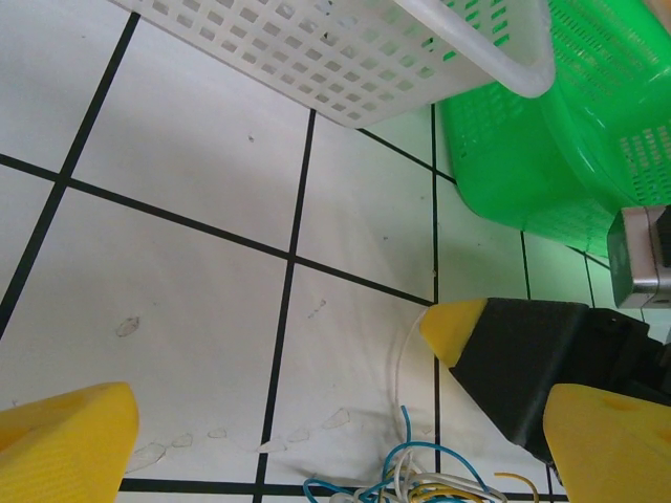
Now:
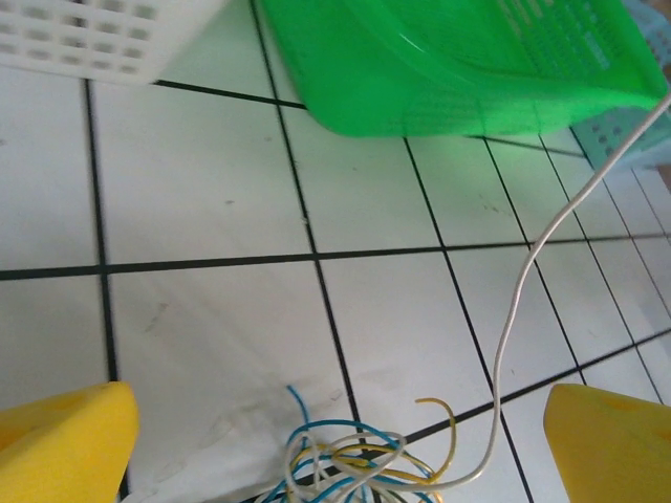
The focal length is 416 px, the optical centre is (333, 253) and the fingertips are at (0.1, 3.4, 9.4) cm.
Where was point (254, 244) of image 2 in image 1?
[394, 278]
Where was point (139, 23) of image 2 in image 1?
[392, 90]
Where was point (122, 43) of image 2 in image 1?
[368, 98]
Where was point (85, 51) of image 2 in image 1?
[337, 96]
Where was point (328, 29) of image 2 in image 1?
[507, 131]
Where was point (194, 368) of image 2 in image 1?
[332, 360]
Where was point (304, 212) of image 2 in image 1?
[435, 266]
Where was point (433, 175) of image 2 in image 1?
[537, 271]
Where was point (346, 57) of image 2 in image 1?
[515, 156]
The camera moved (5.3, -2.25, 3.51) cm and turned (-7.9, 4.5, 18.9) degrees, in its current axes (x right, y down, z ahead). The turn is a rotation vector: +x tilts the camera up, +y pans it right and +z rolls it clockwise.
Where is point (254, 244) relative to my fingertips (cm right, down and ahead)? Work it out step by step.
Match in image 1: (394, 278)
Lens distortion: small
With the camera's turn undone = (394, 278) rotated by (7.9, -4.5, -18.9) degrees = (357, 206)
Disparity in x = 357 - 254 = 103 px
Pixels from centre = 357 - 333 = 24 px
Depth = (focal length · move right - pixels from centre · move ahead) / disparity = (416 · 5.3 - 24 · 3.51) / 103 = (2204.8 - 84.24) / 103 = 2120.56 / 103 = 20.6 cm
Right of the camera = (x - centre x) · depth / focal length = (254 - 333) · 20.6 / 416 = -3.9 cm
Down from the camera = (y - centre y) · depth / focal length = (244 - 253) · 20.6 / 416 = -0.4 cm
From the fingertips = (right, down, depth) - fingertips = (-3.9, -0.4, 20.6) - (0.1, 3.4, 9.4) = (-4.0, -3.8, 11.2) cm
Between the fingers? no
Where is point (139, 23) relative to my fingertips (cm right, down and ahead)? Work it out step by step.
Match in image 1: (392, 90)
Lens distortion: small
With the camera's turn undone = (392, 90) rotated by (7.9, -4.5, -18.9) degrees = (293, 15)
Disparity in x = 293 - 139 = 154 px
Pixels from centre = 293 - 333 = -40 px
Depth = (focal length · move right - pixels from centre · move ahead) / disparity = (416 · 5.3 - (-40) · 3.51) / 154 = (2204.8 - (-140.4)) / 154 = 2345.2 / 154 = 15.2 cm
Right of the camera = (x - centre x) · depth / focal length = (139 - 333) · 15.2 / 416 = -7.1 cm
Down from the camera = (y - centre y) · depth / focal length = (23 - 253) · 15.2 / 416 = -8.4 cm
From the fingertips = (right, down, depth) - fingertips = (-7.1, -8.4, 15.2) - (0.1, 3.4, 9.4) = (-7.2, -11.8, 5.8) cm
Between the fingers? no
